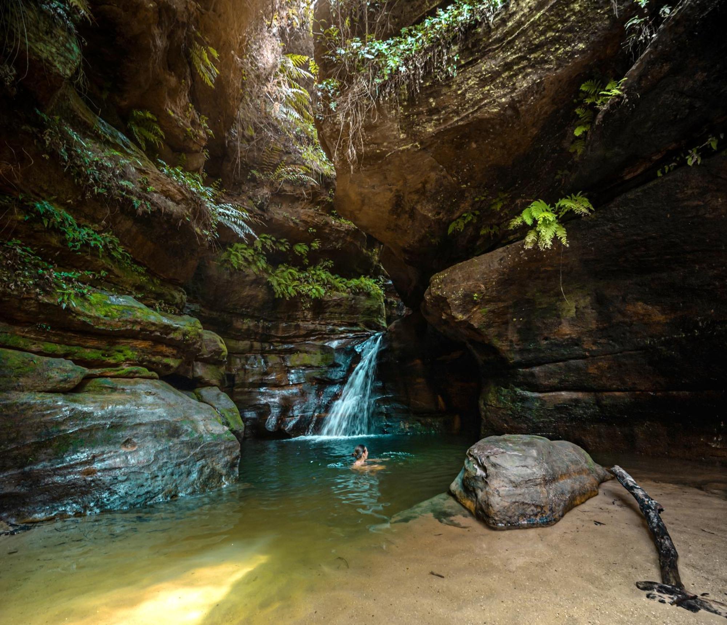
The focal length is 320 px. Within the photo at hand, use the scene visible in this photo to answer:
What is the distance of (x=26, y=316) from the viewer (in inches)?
165

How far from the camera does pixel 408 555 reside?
250 centimetres

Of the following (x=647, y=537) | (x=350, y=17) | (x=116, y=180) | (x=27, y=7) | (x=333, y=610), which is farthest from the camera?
(x=350, y=17)

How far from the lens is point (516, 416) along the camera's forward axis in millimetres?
6258

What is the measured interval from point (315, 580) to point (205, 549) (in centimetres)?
124

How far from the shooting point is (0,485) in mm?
3275

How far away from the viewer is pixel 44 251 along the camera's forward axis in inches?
183

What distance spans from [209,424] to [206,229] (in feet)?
15.3

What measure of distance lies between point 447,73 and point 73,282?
23.9 feet

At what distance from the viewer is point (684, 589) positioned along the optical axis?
1.88m

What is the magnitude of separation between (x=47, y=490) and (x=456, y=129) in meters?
7.92

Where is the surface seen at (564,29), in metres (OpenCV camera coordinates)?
(3.24, -4.55, 5.13)

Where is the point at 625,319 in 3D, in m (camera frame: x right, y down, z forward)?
(4.35, 0.11, 5.29)

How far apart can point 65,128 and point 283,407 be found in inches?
314

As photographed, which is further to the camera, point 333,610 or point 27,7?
point 27,7

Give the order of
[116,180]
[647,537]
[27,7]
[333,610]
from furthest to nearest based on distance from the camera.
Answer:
[116,180], [27,7], [647,537], [333,610]

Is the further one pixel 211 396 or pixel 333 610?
pixel 211 396

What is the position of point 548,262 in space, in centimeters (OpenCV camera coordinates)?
(345, -93, 593)

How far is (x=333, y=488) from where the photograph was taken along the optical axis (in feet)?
15.0

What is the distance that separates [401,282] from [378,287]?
2949 mm

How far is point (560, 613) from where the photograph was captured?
70.5 inches

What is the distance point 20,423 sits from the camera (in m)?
3.54
